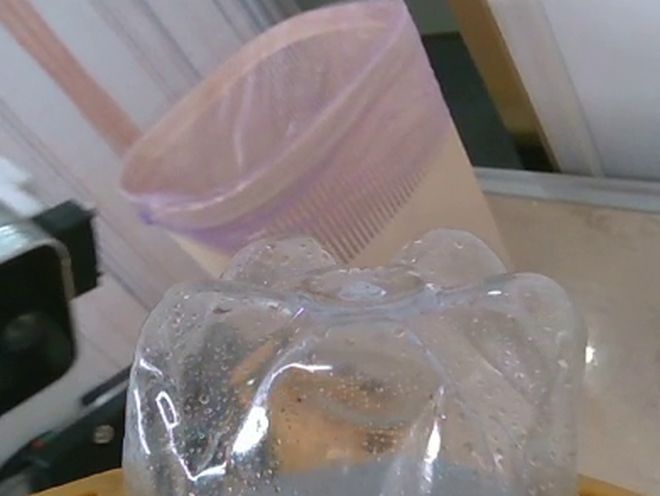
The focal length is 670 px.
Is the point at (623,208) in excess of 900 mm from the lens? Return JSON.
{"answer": false}
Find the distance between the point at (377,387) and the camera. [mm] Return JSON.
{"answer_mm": 76}
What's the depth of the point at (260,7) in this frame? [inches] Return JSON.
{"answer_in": 32.4}
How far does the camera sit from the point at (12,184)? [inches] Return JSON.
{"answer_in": 6.1}
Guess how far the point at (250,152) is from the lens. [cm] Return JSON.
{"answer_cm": 67.1}
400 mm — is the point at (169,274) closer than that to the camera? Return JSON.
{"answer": false}
